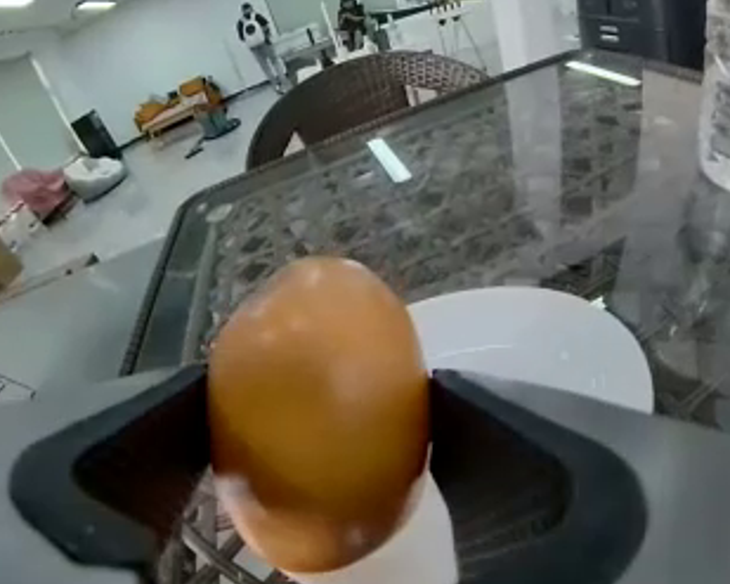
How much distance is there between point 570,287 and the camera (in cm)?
19.5

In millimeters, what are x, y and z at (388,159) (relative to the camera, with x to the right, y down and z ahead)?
(26, -133, 348)

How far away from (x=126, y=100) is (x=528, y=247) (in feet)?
22.04

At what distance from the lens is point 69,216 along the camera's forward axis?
353.3cm

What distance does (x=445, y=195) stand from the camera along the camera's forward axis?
11.18 inches

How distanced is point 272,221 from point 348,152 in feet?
0.40

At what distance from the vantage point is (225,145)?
3.67 m

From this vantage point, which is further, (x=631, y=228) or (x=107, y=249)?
(x=107, y=249)

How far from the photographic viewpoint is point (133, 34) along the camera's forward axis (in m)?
3.91

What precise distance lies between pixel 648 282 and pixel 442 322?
0.395ft

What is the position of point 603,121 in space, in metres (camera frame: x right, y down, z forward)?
(0.230, -0.145, 0.281)

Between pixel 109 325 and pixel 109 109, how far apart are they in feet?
17.35

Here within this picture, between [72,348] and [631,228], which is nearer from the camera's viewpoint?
[631,228]

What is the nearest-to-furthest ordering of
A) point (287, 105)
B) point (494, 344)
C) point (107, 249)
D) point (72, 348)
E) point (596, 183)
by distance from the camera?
1. point (494, 344)
2. point (596, 183)
3. point (287, 105)
4. point (72, 348)
5. point (107, 249)

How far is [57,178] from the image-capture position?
359.0 centimetres

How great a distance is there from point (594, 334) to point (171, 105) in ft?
21.07

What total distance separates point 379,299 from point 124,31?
6620 millimetres

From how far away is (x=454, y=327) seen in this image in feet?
0.57

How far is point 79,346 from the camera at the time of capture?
1.54 meters

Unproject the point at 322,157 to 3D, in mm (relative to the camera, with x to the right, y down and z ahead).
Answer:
(-48, -153, 387)

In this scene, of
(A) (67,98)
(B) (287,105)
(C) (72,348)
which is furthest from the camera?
(A) (67,98)

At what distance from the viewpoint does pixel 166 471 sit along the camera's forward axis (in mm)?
78

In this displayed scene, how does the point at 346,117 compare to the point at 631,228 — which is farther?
the point at 346,117
